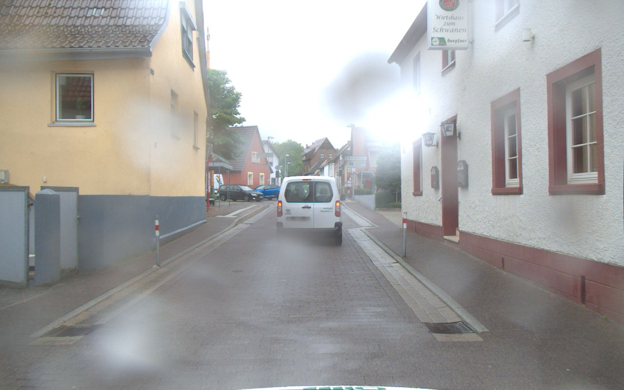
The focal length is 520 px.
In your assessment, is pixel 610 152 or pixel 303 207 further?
pixel 303 207

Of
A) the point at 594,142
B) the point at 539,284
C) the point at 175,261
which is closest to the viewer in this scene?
the point at 594,142

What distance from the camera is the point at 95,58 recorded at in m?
12.0

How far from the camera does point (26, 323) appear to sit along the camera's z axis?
6.23 m

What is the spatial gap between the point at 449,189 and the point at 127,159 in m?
7.81

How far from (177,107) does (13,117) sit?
4372 millimetres

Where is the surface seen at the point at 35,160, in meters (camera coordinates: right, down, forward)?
(-6.61, -0.71, 12.30)

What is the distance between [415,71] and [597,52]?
10.4 metres

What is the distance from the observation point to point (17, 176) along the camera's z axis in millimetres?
12291

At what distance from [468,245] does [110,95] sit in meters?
8.79

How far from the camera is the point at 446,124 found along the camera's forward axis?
11262 mm

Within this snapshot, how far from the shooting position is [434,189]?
14.0 metres

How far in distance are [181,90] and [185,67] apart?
0.90 meters

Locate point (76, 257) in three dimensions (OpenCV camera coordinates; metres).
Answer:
(-4.43, 1.15, 9.66)

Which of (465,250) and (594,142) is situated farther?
(465,250)

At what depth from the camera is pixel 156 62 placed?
1277cm

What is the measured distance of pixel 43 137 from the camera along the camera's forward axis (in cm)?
1198

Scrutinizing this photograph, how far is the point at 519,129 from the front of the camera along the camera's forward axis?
29.5 ft

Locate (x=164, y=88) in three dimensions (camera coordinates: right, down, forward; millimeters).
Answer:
(-3941, -2541, 13575)

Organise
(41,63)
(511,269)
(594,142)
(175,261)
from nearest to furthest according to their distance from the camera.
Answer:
(594,142) < (511,269) < (175,261) < (41,63)

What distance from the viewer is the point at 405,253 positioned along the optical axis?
37.1 ft

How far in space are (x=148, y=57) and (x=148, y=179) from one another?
2700mm

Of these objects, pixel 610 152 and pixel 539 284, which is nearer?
pixel 610 152
